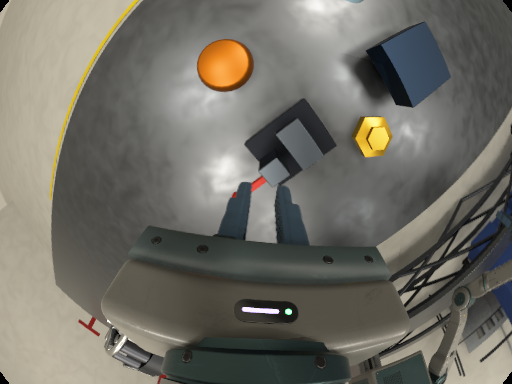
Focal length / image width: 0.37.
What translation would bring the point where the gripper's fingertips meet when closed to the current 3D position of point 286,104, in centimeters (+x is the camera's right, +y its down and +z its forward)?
(5.4, -17.4, 17.7)

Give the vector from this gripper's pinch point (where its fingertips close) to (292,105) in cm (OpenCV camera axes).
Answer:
(6.0, -15.8, 14.9)

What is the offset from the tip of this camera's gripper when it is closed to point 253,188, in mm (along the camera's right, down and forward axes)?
(-11, -7, 136)

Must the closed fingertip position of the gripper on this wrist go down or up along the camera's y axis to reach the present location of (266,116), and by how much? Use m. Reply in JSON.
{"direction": "up", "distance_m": 0.152}

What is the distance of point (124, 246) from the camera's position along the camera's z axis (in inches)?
22.25

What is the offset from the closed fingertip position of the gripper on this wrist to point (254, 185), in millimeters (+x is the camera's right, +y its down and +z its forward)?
(-9, -12, 133)

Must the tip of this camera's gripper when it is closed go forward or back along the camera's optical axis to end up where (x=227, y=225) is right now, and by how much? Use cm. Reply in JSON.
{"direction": "back", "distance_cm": 6.0}

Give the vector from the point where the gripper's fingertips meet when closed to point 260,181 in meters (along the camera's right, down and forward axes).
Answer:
(0.000, -0.018, 0.130)

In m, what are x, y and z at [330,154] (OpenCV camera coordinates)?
(0.162, -0.081, 0.382)

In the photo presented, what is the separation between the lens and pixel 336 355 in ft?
0.11

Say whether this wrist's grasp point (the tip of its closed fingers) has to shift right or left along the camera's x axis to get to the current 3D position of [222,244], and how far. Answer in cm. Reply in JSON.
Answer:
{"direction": "left", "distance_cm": 2.0}

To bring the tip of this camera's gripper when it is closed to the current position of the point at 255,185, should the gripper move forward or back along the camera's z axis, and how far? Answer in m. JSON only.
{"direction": "forward", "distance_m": 0.133}

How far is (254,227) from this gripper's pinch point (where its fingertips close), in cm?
33.0

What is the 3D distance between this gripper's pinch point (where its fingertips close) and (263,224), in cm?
32.2

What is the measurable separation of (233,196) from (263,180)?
0.186ft

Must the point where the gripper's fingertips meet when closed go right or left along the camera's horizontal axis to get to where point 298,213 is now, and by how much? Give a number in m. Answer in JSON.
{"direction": "right", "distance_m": 0.021}

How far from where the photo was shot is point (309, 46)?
0.920 ft

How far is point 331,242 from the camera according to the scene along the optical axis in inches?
19.54
